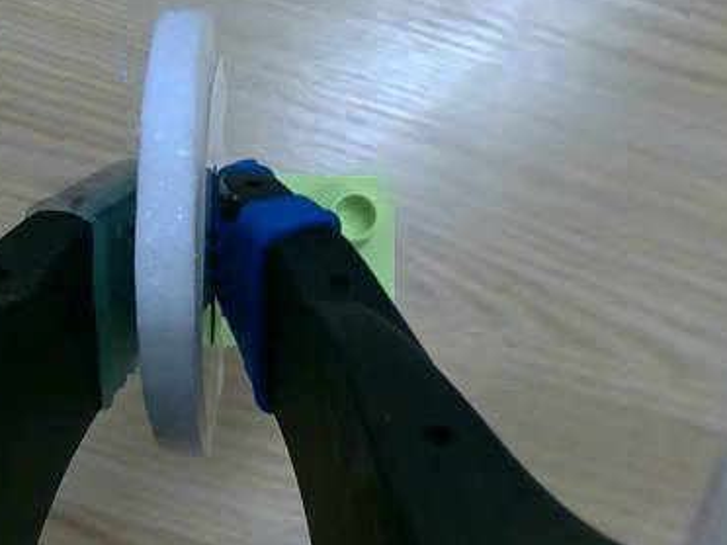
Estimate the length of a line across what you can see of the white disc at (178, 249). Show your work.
Real size ≈ 6.0 cm
Edges: (177, 450), (181, 12)
Size in the image = √((181 − 177)² + (450 − 12)²) = 438 px
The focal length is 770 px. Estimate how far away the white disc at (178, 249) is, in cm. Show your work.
Depth = focal length × real size ÷ size in the image = 770 × 6.0 ÷ 438 = 10.5 cm
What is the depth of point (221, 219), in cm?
11.6
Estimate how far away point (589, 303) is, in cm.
22.4
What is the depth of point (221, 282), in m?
0.117
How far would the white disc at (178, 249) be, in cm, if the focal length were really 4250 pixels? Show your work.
Depth = focal length × real size ÷ size in the image = 4250 × 6.0 ÷ 438 = 58.2 cm
